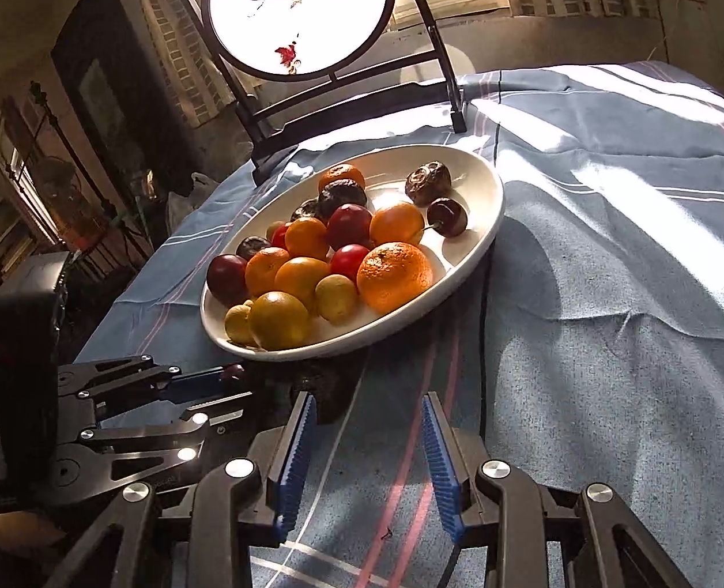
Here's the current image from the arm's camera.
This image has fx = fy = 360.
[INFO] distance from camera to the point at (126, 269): 245.6 cm
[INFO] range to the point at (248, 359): 20.1 cm
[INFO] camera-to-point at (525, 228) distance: 22.9 cm
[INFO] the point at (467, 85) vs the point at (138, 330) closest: the point at (138, 330)
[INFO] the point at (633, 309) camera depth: 14.0 cm
